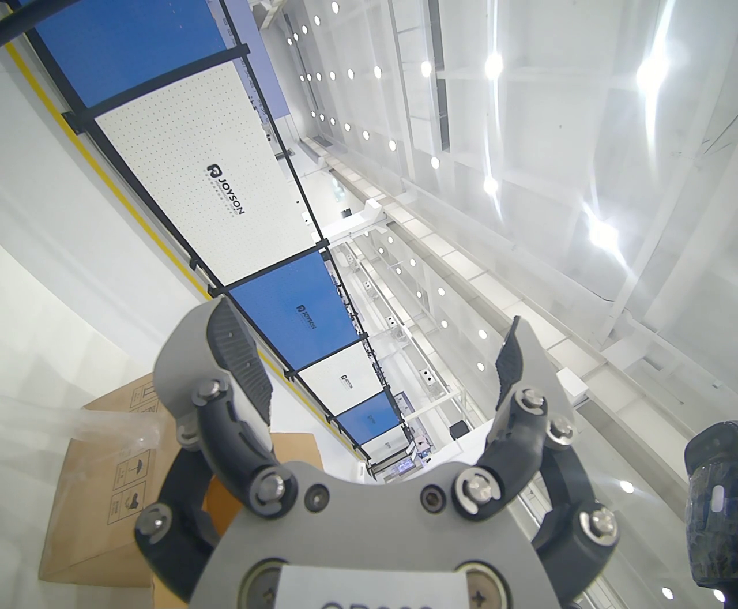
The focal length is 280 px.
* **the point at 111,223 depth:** 156.8 centimetres.
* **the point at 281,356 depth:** 346.7 centimetres.
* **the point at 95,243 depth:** 138.5 centimetres.
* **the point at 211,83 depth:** 162.6 centimetres.
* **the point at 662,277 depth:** 375.3 centimetres.
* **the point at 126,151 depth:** 166.1 centimetres.
